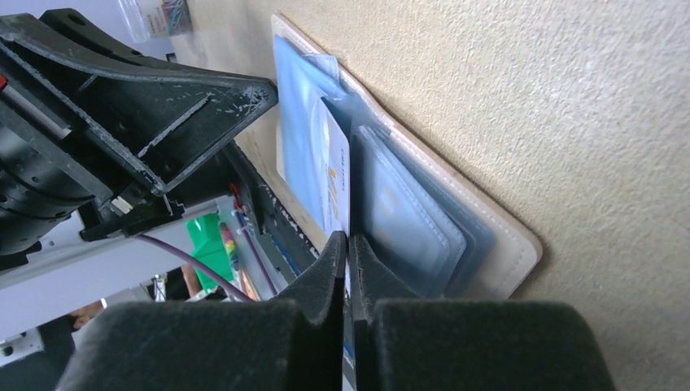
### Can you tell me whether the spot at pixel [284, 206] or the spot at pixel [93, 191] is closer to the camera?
the spot at pixel [93, 191]

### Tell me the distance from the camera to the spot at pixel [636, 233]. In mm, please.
~67mm

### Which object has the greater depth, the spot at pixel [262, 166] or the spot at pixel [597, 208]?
the spot at pixel [262, 166]

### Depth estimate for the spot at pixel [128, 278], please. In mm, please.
~943mm

